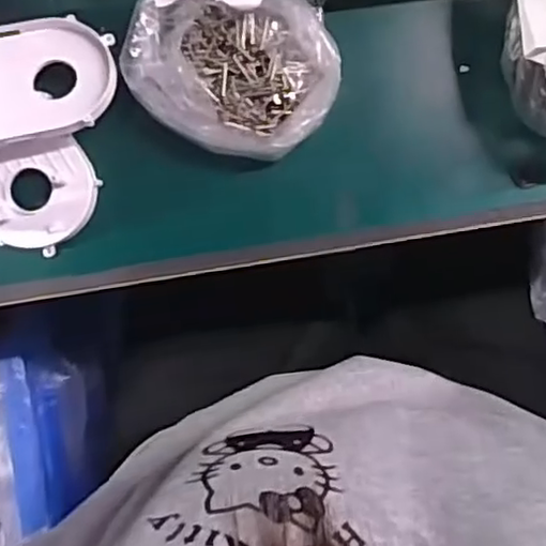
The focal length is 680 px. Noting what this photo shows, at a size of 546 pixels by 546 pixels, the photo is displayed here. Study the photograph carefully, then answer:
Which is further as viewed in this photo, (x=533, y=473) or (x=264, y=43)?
(x=264, y=43)

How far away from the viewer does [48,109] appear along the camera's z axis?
1.233 ft

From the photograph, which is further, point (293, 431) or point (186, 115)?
point (186, 115)

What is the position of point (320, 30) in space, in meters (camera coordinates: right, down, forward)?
(0.027, -0.134, 0.362)

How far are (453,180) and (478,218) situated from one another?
0.088 feet

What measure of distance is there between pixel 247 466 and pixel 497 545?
0.11 meters

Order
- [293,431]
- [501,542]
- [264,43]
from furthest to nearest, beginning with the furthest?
[264,43]
[293,431]
[501,542]

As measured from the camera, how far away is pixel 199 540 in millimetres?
265

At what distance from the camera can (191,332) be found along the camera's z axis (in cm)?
62.5

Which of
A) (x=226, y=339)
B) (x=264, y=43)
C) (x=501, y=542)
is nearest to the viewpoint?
(x=501, y=542)

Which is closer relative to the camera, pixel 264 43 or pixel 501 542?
pixel 501 542

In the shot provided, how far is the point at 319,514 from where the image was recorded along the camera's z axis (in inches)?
11.29

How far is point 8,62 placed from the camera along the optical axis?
1.235 ft

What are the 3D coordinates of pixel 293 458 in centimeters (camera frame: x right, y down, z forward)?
(1.1, 7.9, 30.8)

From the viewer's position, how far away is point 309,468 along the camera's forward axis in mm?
306

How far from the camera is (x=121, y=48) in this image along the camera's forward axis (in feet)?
1.23

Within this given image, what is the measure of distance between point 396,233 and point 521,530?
17.1 centimetres

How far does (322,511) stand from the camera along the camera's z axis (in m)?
0.29

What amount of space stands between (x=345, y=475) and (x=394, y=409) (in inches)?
2.71

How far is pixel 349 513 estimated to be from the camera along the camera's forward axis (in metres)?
0.29

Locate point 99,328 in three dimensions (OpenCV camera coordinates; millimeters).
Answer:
(-141, 43, 606)

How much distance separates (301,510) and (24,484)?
1.120ft

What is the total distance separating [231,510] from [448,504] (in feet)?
0.34
